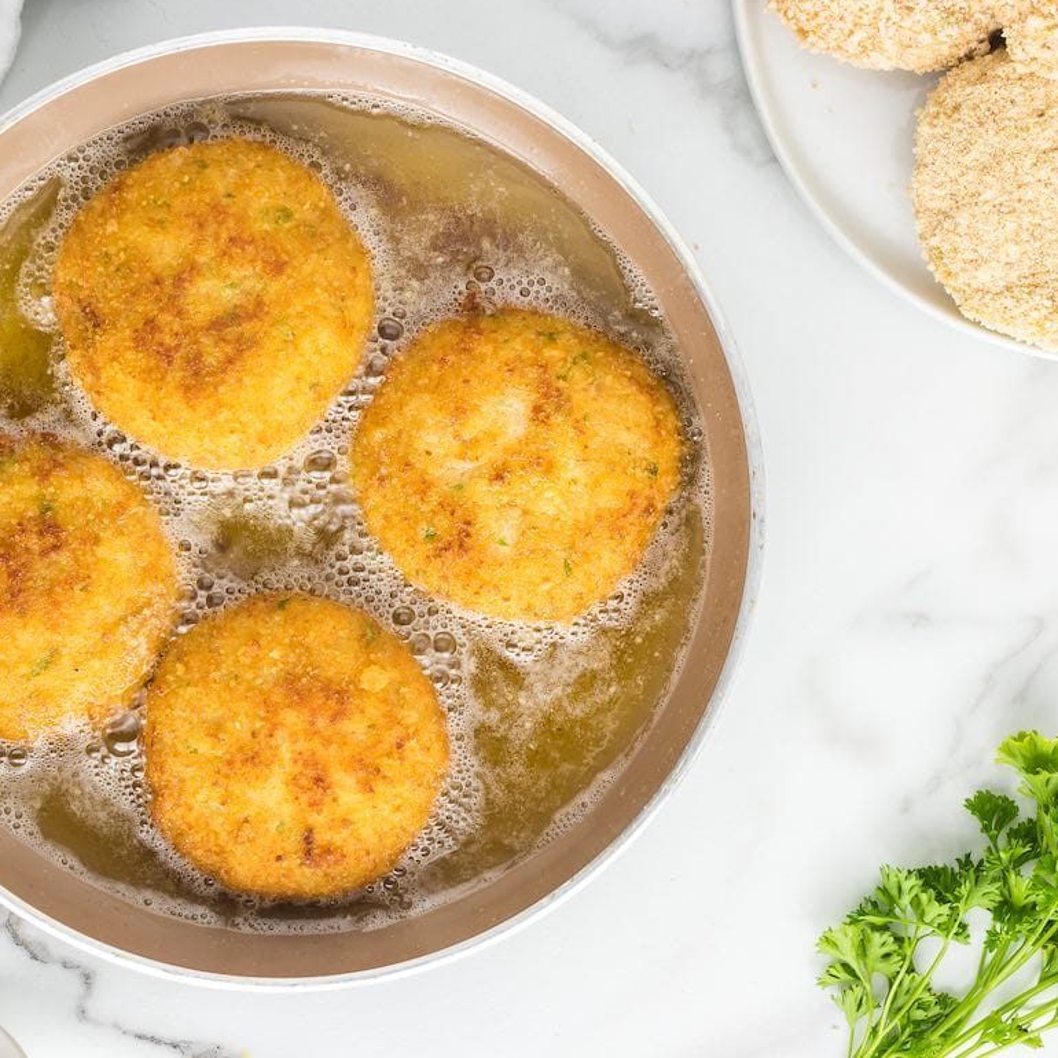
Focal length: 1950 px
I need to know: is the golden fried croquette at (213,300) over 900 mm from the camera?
no
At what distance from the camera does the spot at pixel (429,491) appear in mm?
about 553 mm
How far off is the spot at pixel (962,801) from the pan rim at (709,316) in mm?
about 179 mm
